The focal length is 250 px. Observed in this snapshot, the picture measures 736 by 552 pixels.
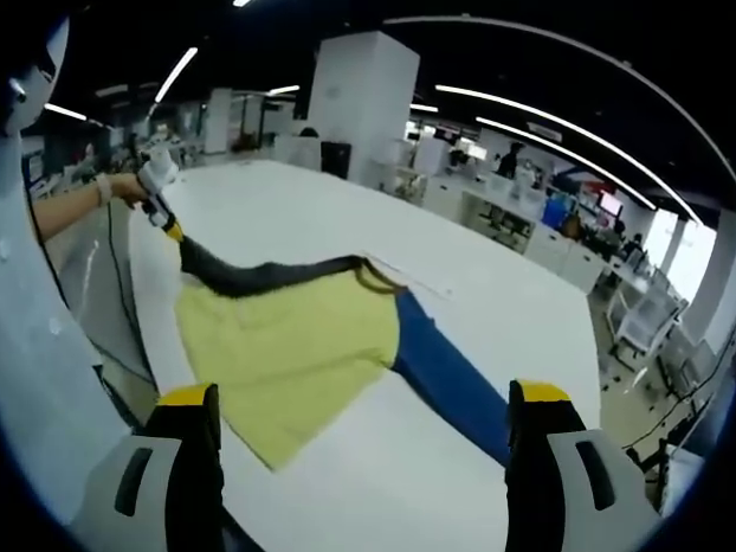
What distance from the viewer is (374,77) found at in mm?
2345

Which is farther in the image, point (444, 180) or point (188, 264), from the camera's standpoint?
point (444, 180)

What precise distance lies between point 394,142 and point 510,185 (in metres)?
1.35

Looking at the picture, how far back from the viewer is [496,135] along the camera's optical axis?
553.6cm

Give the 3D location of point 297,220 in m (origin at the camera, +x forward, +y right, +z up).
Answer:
(0.798, -0.234, 0.184)

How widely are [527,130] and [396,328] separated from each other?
23.139 feet

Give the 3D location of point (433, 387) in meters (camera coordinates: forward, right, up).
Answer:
(0.346, 0.101, -0.170)

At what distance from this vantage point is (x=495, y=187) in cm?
206.9

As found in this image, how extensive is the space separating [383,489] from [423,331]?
29.6cm

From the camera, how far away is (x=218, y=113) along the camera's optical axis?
480.4 centimetres

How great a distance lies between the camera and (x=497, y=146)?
5.64 meters

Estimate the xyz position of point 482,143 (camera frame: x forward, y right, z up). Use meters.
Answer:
(5.883, 3.257, 3.743)

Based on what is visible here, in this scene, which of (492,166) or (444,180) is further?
(492,166)

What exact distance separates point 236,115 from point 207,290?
7379 millimetres

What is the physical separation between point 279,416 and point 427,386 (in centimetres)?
21.6

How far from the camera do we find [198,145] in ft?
15.92

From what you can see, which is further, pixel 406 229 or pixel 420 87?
pixel 420 87

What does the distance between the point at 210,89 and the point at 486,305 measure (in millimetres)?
7506

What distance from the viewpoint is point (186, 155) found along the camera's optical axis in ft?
15.12

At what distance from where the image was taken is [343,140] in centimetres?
281.6

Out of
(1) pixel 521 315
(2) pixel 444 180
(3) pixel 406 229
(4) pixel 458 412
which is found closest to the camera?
(4) pixel 458 412

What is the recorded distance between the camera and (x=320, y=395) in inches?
12.31

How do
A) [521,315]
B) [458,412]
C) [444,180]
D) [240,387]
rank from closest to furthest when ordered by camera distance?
1. [240,387]
2. [458,412]
3. [521,315]
4. [444,180]
